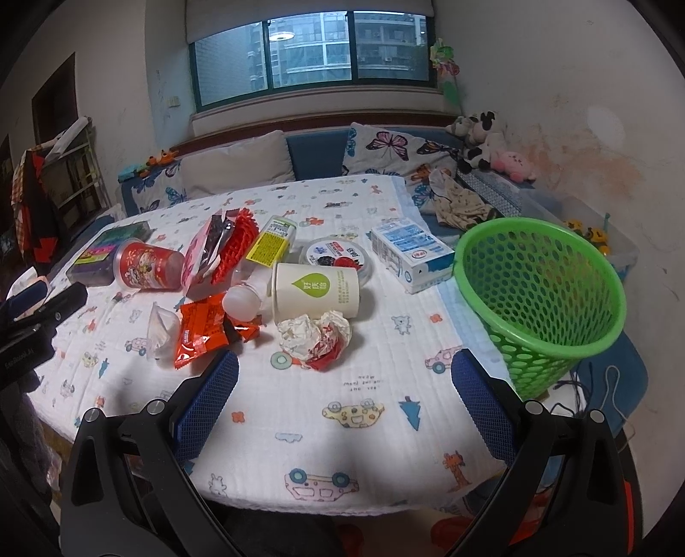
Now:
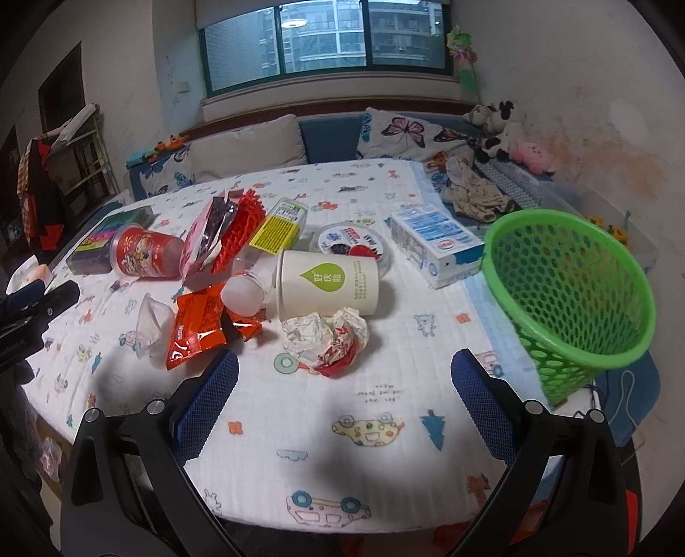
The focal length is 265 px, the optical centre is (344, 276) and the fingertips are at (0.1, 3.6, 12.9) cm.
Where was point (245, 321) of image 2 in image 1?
[244, 325]
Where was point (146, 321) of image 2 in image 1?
[155, 327]
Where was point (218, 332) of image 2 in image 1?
[222, 335]
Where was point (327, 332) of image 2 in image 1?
[316, 331]
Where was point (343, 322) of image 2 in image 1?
[328, 322]
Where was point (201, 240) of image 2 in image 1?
[202, 254]
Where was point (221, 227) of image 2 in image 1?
[219, 242]
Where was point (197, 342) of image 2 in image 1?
[203, 344]
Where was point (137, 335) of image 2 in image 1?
[143, 341]
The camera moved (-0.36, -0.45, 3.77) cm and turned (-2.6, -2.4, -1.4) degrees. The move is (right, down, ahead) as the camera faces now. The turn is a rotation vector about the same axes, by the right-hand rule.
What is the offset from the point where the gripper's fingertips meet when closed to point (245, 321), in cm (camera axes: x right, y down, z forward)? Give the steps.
Match in image 1: (244, 325)
Lens distortion: small
Corrected for the turn = (244, 325) rotated by (2.6, 2.4, 1.4) degrees = (256, 310)
Shift in x = 256 - 245 = 11 px
Pixels from centre = 256 - 344 = -88 px
Depth = (focal length * move right - pixels from centre * move ahead) / shift = (265 * (-0.36) - (-88) * 3.77) / 11 = (-95.4 - (-331.76)) / 11 = 236.36 / 11 = 21.5 cm
Right of the camera ~ -8.6 cm
Down from the camera ~ 3.9 cm
From the fingertips = (right, down, depth) - fingertips = (-8.6, 3.9, 21.5) - (0.1, 3.6, 12.9) = (-8.7, 0.3, 8.6) cm
If I closed now, would that point be between the fingertips? no
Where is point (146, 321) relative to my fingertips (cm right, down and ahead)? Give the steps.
Match in image 1: (155, 327)
Lens distortion: too large to triangulate
Depth ~ 19.5 cm
Right of the camera ~ -18.6 cm
Down from the camera ~ 4.2 cm
From the fingertips = (right, down, depth) - fingertips = (-18.6, 4.2, 19.5) - (0.1, 3.6, 12.9) = (-18.7, 0.6, 6.6) cm
If I closed now, would that point be between the fingertips? no
